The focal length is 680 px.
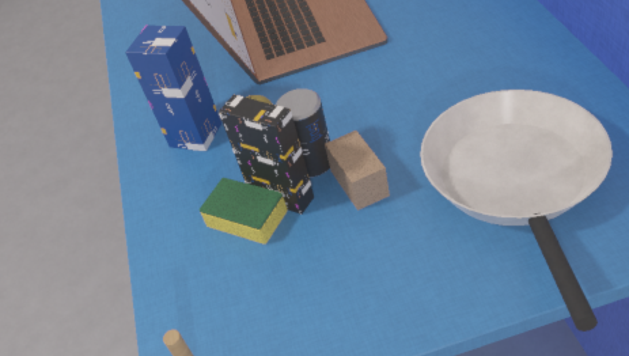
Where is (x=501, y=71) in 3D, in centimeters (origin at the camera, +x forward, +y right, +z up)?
(110.3, 29.6, 16.9)

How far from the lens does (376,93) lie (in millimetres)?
1123

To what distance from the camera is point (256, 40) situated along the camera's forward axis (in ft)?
4.178

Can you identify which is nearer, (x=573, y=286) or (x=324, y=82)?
(x=573, y=286)

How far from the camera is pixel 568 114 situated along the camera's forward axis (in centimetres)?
96.7

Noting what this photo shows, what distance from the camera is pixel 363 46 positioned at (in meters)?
1.198

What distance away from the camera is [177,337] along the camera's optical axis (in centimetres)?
77.6

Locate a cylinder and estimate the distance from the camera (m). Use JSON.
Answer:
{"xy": [181, 351], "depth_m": 0.786}

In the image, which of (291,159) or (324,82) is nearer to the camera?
(291,159)

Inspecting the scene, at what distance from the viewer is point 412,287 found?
0.854 meters

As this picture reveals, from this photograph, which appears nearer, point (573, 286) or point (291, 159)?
point (573, 286)

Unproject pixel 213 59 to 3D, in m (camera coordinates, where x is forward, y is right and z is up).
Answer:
(1.279, -0.190, 0.224)

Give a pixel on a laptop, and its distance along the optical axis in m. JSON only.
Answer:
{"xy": [273, 8], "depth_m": 1.334}

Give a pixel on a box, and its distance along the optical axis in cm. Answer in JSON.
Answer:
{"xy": [357, 170], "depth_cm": 92.8}

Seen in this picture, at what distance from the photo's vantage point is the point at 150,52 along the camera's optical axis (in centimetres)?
97.4

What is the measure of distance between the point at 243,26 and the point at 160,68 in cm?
36.1

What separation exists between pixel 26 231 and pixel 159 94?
1.311 metres

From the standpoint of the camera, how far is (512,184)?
0.934m

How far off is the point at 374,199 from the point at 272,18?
51.8 cm

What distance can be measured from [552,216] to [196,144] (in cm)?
54.9
